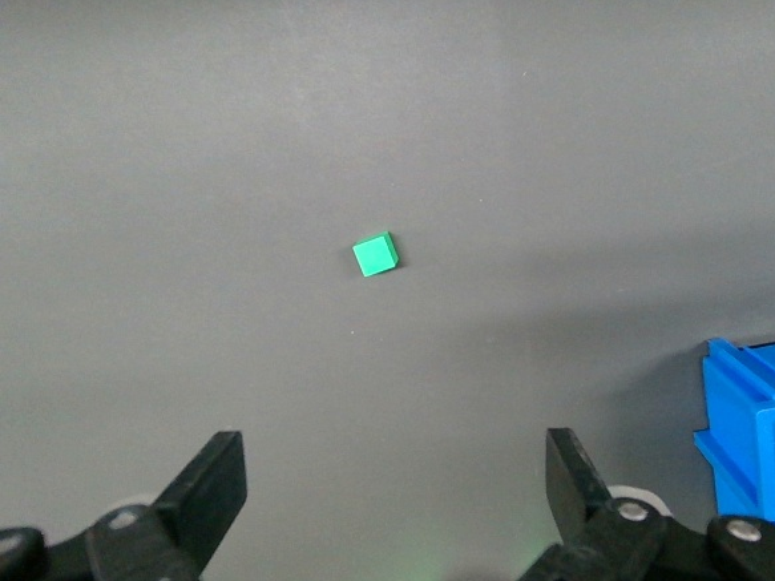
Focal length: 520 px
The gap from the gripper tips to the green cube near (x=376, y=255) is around 408 millimetres.
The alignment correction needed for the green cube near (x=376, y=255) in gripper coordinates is 48 millimetres left and 41 millimetres up.
